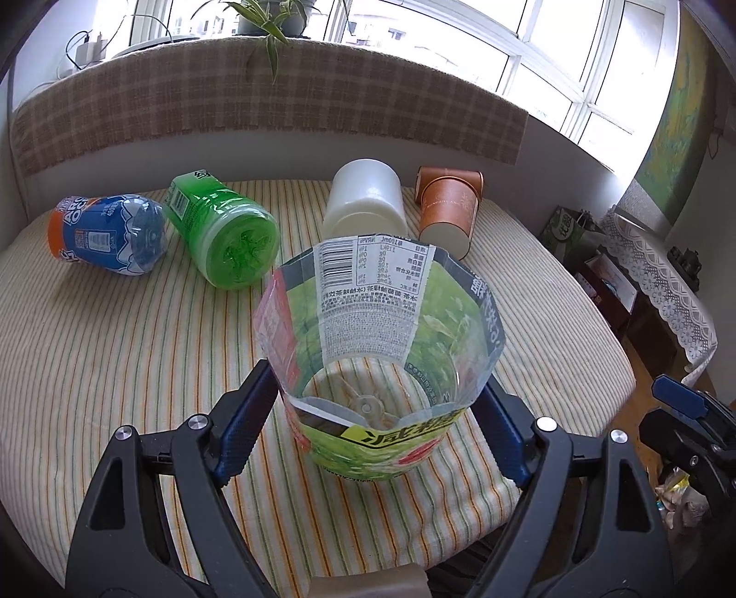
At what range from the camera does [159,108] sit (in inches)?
9.13

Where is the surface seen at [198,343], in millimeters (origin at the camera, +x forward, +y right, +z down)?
(162, -113, 35)

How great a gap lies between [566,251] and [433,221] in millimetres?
637

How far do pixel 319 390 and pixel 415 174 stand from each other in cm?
40.8

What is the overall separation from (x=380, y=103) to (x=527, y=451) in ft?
1.39

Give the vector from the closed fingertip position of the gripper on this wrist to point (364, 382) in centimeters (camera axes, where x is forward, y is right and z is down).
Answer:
(4.0, -0.2, 2.2)

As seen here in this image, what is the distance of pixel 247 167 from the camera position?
34.9 centimetres

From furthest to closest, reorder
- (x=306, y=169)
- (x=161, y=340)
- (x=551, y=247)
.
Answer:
(x=551, y=247)
(x=306, y=169)
(x=161, y=340)

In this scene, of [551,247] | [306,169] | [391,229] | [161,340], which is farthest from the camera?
[551,247]

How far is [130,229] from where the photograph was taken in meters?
0.15

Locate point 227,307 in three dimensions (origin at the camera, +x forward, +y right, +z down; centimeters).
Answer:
(18.9, -10.3, 1.2)

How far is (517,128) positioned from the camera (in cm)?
42.6

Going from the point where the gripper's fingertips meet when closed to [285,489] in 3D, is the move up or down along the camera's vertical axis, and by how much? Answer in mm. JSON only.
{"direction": "down", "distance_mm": 69}

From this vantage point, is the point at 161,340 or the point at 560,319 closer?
the point at 161,340

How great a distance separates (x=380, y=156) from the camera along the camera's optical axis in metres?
0.41

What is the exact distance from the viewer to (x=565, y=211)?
2.192 ft

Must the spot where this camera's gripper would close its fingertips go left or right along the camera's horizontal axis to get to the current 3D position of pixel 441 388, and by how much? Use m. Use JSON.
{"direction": "right", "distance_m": 0.037}

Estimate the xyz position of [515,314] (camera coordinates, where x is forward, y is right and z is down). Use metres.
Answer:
(0.261, 0.150, 0.023)

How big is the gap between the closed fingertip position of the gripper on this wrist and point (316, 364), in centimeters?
3.3

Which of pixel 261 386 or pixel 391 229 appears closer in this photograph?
pixel 261 386

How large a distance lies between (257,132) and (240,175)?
68 millimetres

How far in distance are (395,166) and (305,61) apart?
0.23 meters

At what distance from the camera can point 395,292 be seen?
124 millimetres

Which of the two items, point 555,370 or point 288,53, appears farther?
point 288,53

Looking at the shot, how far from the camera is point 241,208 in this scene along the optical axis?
168 millimetres

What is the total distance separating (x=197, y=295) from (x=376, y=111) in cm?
34.0

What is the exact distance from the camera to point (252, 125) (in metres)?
0.31
